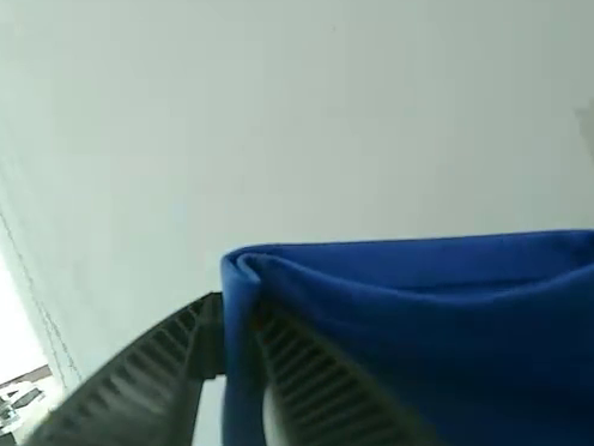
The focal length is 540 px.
Determine the additional camera distance of the spot at pixel <198, 28> over the spot at pixel <147, 393>. I need it in m. Answer: The spot at pixel <198, 28> is farther from the camera than the spot at pixel <147, 393> by 0.502m.
What's the distance from my viewpoint to the spot at pixel <237, 133> in m? Answer: The camera is separated from the spot at pixel <237, 133> by 0.606m.
quick q: the spot at pixel <550, 156> under 0.4m from the cam? (Y/N) Answer: N
Is the spot at pixel <279, 341> nearer the camera than the spot at pixel <414, 32>, or is it the reverse? Answer: Measured from the camera, the closer of the spot at pixel <279, 341> and the spot at pixel <414, 32> is the spot at pixel <279, 341>.
Quick check: how far is the spot at pixel <147, 393> from the spot at pixel <246, 44> in m? Answer: The actual distance between the spot at pixel <147, 393> and the spot at pixel <246, 44> is close to 0.541m.
What's the depth to the spot at pixel <246, 44> in m? Answer: From the look of it, the spot at pixel <246, 44> is 0.585m from the camera.
Based on this photo, what's the distance between the spot at pixel <198, 28> and the spot at pixel <237, 133> in m? Answer: Between the spot at pixel <198, 28> and the spot at pixel <237, 133>, the distance is 0.125m.
